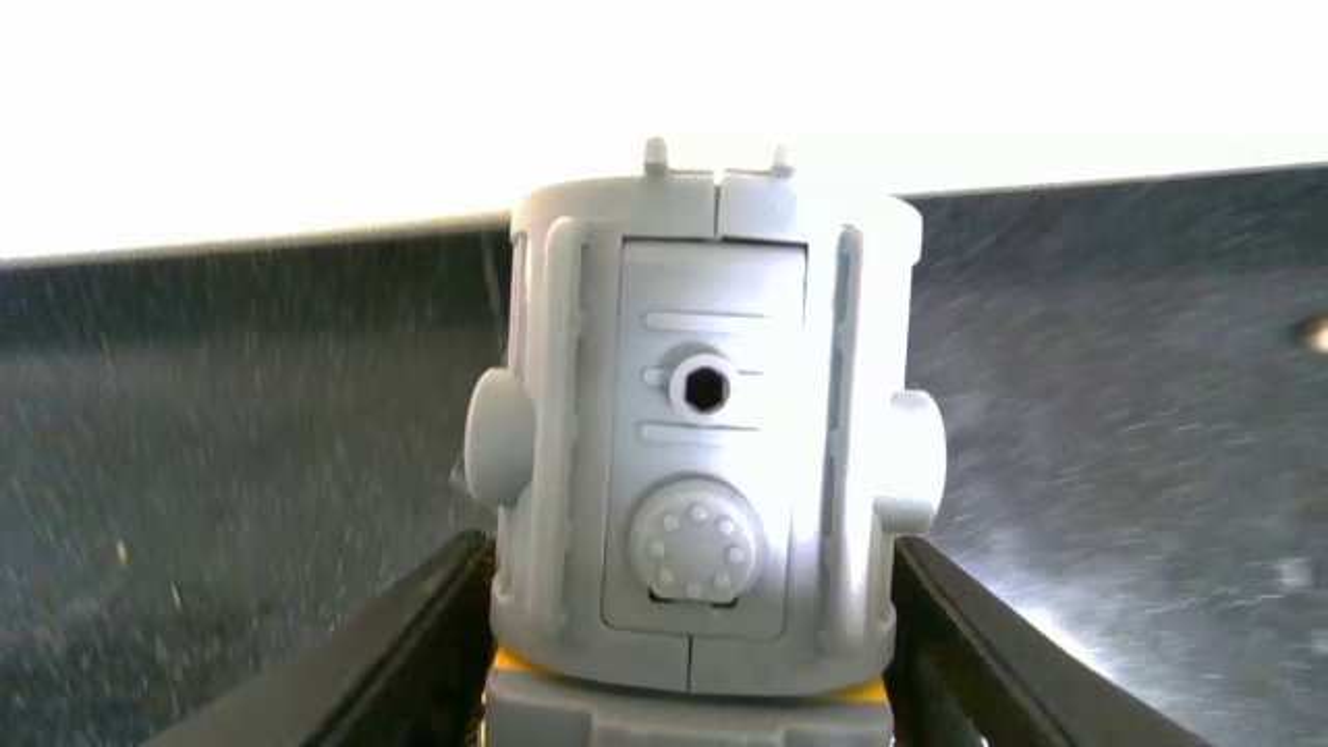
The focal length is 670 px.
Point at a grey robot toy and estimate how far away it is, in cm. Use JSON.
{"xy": [696, 521], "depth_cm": 6.5}
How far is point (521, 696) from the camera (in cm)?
6.7
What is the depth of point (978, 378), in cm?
23.2
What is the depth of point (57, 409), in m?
0.25
